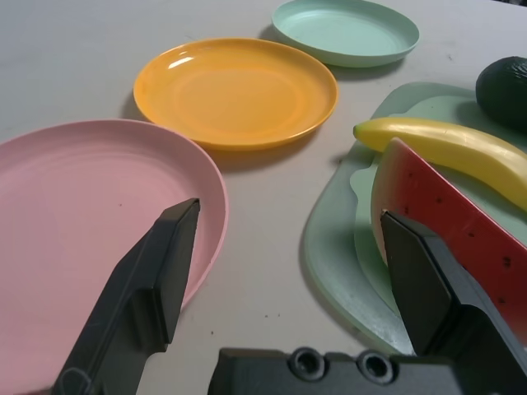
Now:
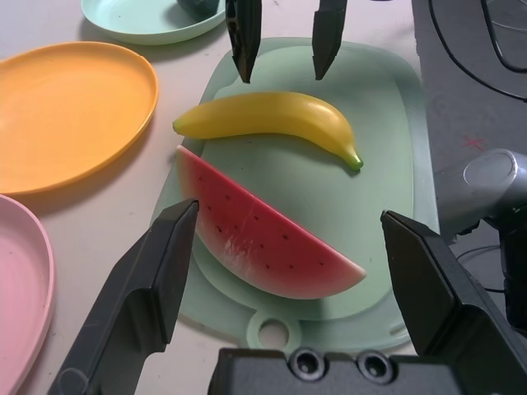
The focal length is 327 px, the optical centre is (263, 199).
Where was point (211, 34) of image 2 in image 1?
[384, 69]
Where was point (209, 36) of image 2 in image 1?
[382, 70]
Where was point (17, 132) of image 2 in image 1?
[201, 99]
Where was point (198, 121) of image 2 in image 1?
[381, 132]
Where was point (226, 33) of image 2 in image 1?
[399, 71]
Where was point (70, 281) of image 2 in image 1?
[225, 239]
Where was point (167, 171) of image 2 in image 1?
[333, 170]
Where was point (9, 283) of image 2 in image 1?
hidden
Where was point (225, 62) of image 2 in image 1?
[398, 92]
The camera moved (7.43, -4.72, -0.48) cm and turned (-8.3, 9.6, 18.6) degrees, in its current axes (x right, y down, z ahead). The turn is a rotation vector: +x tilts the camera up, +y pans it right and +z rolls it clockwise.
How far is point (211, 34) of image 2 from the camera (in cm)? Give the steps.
Same point in image 1: (384, 69)
Lens distortion: small
Without the rotation = (384, 69) rotated by (8.3, -9.6, -18.6) degrees = (276, -8)
Shift in x = 276 − 211 = 65 px
Pixels from centre = 276 − 263 = 13 px
Depth = (focal length × move right − pixels from centre × move ahead) / shift = (327 × 7.43 − 13 × (-0.48)) / 65 = (2429.61 − (-6.24)) / 65 = 2435.85 / 65 = 37.5 cm
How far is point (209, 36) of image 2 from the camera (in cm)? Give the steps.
Same point in image 1: (382, 70)
Lens distortion: small
Without the rotation = (382, 70) rotated by (8.3, -9.6, -18.6) degrees = (274, -7)
Shift in x = 274 − 209 = 65 px
Pixels from centre = 274 − 263 = 11 px
Depth = (focal length × move right − pixels from centre × move ahead) / shift = (327 × 7.43 − 11 × (-0.48)) / 65 = (2429.61 − (-5.28)) / 65 = 2434.89 / 65 = 37.5 cm
